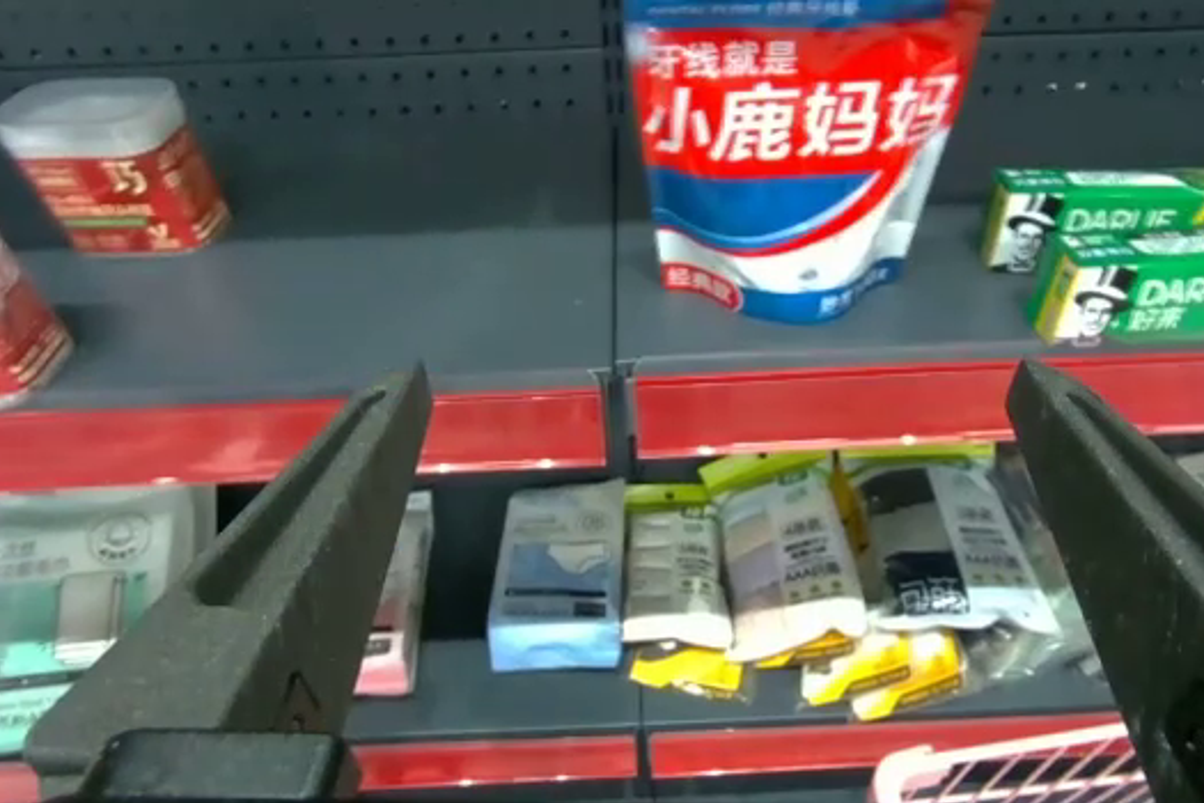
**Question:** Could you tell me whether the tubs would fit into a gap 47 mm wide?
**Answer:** No.

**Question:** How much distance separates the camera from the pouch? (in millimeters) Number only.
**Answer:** 329

